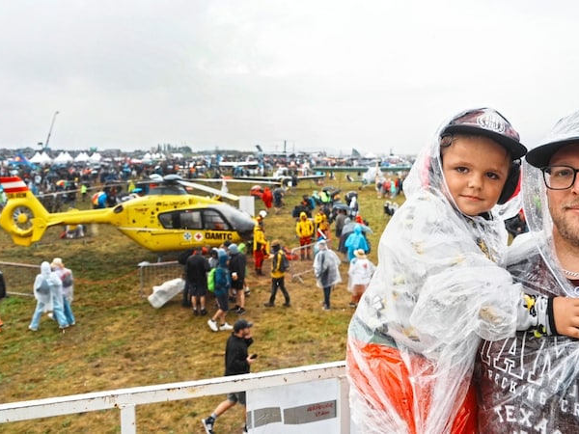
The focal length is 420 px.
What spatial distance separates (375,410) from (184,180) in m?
13.4

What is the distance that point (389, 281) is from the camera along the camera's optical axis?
5.30 ft

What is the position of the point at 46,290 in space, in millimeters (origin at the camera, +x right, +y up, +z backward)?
(-5056, -1547, -9097)

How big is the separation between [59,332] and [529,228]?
969 centimetres

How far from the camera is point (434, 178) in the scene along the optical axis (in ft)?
5.82

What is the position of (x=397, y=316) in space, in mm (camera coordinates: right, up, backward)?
(416, -385, -1575)

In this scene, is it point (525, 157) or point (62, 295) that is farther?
point (62, 295)

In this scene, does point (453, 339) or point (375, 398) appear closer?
point (453, 339)

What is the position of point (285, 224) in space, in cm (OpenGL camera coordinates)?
(-18, -35, -1993)

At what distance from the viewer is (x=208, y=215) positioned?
13170mm

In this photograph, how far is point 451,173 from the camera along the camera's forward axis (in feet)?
5.63

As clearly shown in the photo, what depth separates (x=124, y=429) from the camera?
2.10 metres

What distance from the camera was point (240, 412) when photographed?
602cm

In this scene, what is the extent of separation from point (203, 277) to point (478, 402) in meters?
8.41

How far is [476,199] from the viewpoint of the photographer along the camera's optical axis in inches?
66.1

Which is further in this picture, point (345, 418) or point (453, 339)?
point (345, 418)

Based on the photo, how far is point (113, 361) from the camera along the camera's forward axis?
25.6ft

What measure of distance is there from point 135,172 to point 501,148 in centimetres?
4444

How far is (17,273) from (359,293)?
9.94m

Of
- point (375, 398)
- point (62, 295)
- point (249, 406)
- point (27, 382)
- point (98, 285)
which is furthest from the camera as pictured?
point (98, 285)

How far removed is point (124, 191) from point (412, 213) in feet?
101

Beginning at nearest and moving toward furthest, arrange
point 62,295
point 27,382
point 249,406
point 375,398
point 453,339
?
point 453,339 → point 375,398 → point 249,406 → point 27,382 → point 62,295

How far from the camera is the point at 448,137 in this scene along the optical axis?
1741mm
